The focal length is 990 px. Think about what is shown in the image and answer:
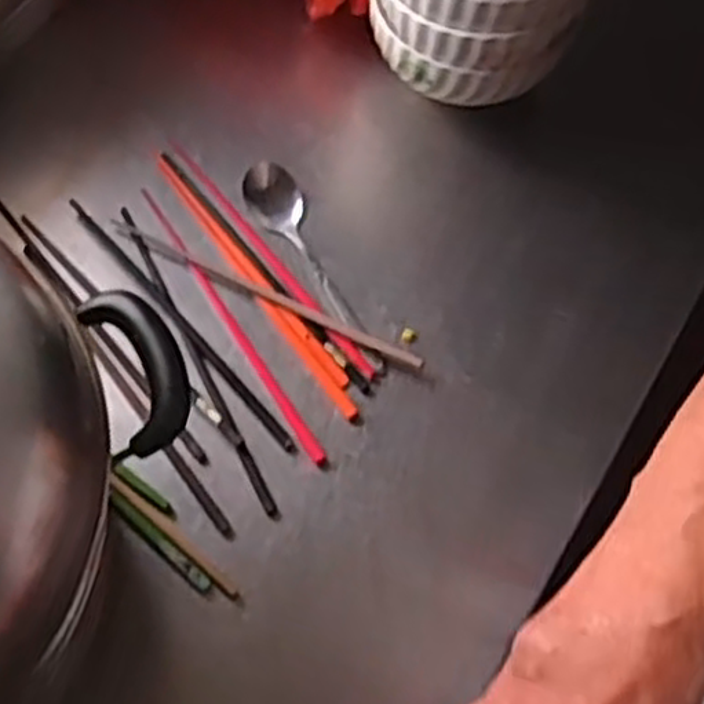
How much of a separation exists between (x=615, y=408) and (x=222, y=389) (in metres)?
0.262

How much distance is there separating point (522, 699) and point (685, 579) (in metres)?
0.076

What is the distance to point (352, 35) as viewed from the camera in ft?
2.573

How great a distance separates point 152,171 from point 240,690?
0.367 m

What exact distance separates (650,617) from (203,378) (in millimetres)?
353

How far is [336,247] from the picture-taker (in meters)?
0.716

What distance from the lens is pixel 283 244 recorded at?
70.5cm

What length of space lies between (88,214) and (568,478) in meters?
0.377

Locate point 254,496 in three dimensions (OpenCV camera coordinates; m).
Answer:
(-0.062, 0.091, 0.634)

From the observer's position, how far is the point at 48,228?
69.4cm

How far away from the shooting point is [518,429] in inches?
26.39

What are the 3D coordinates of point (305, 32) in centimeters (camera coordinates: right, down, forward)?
(-3.8, -26.1, 79.7)

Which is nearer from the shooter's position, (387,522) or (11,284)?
(11,284)

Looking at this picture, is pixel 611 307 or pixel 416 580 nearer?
pixel 416 580

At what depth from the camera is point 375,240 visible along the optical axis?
72.0cm

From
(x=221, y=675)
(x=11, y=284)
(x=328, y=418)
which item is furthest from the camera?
(x=328, y=418)

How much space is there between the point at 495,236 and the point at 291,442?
0.701ft

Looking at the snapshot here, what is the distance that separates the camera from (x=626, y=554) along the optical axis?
1.305 ft

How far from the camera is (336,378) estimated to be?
671 millimetres

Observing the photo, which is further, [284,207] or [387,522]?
[284,207]

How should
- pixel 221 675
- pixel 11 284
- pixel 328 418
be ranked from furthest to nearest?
pixel 328 418 → pixel 221 675 → pixel 11 284

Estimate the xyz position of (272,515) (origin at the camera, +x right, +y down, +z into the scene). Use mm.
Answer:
(-51, 103, 631)

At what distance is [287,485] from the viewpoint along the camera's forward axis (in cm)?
64.0
